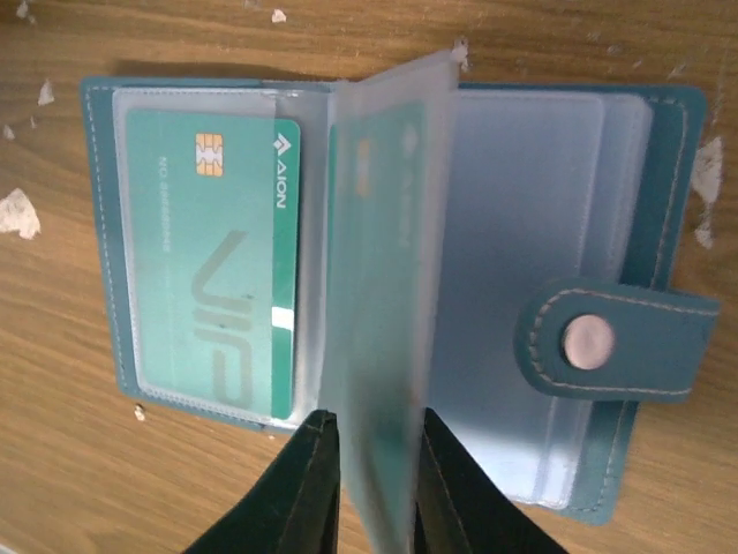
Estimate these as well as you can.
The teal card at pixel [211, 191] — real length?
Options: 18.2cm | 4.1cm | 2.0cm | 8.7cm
8.7cm
